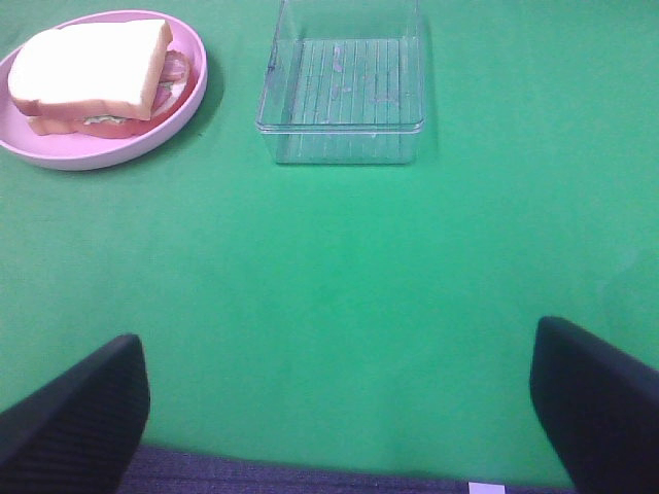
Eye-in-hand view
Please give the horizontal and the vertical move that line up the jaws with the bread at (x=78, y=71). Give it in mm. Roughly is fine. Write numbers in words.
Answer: Two hundred seventeen millimetres left, thirty-seven millimetres up
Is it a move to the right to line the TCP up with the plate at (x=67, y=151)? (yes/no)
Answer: No
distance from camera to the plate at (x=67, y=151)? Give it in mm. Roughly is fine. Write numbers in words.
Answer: Four hundred fifty-two millimetres
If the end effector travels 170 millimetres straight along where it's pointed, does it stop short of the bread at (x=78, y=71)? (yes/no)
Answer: Yes
